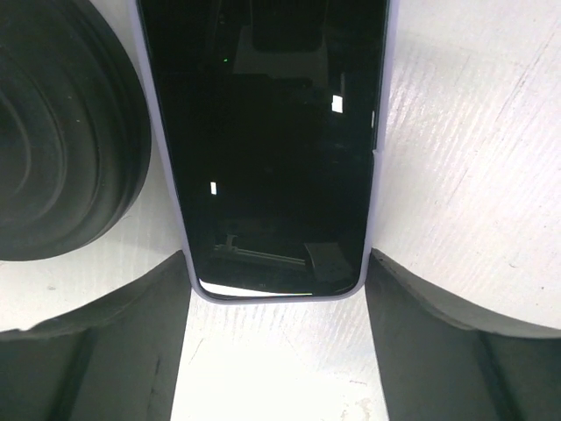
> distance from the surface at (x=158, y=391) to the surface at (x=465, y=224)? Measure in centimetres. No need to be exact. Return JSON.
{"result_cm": 13}
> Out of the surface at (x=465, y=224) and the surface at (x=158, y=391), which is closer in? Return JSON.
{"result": "surface at (x=158, y=391)"}
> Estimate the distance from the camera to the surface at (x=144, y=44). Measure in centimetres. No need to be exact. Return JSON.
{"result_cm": 10}
